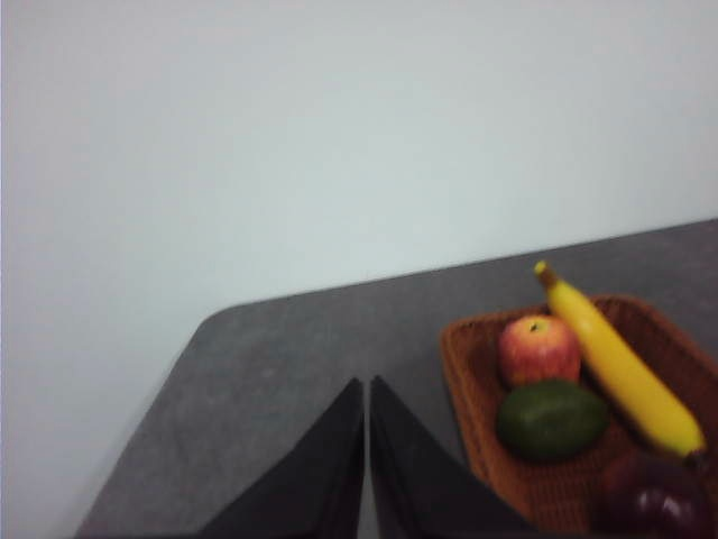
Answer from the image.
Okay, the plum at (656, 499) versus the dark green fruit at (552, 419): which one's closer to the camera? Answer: the plum
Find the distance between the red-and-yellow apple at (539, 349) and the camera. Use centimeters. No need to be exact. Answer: ~41 cm
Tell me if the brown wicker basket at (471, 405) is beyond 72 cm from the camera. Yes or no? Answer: no
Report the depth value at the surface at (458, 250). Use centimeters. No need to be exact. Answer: ~77 cm
